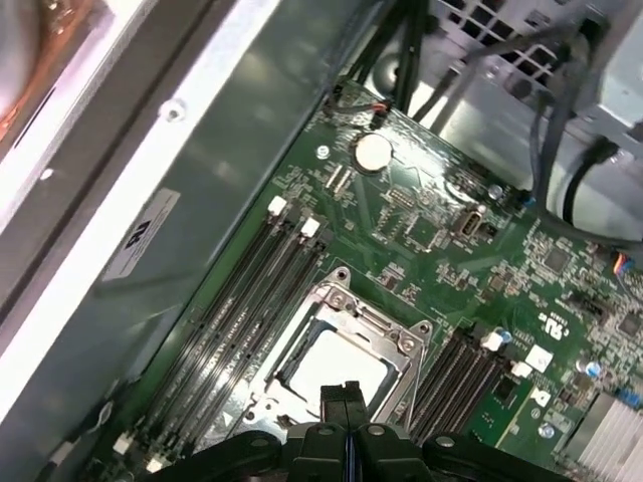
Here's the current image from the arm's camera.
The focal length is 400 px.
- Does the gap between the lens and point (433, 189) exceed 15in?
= no
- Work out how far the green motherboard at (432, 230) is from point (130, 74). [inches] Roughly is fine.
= 7
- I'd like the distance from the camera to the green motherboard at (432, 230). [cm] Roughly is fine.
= 23
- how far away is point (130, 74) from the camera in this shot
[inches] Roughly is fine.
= 3
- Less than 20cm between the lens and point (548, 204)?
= no
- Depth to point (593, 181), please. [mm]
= 242
